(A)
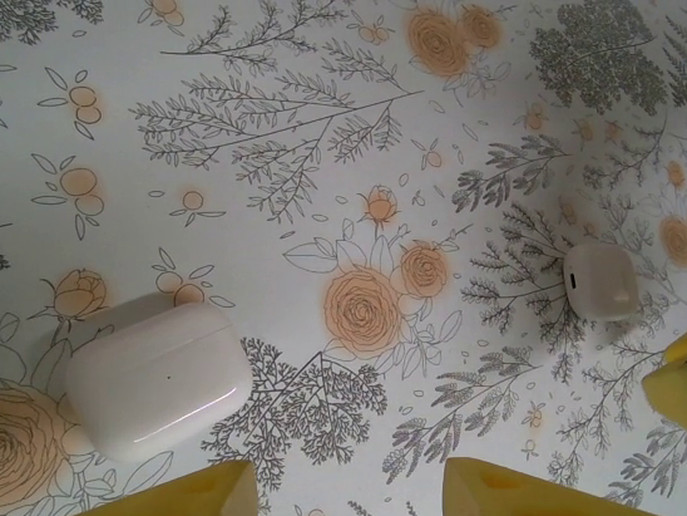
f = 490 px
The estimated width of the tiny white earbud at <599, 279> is 4cm.
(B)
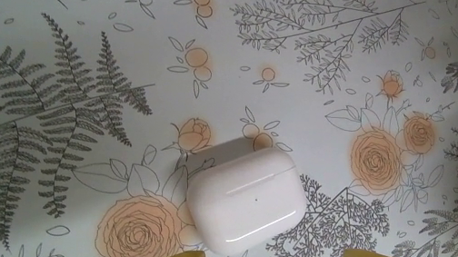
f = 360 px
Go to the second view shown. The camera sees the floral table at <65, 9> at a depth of 18cm.
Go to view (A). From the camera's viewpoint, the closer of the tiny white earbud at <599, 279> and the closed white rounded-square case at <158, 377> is the closed white rounded-square case.
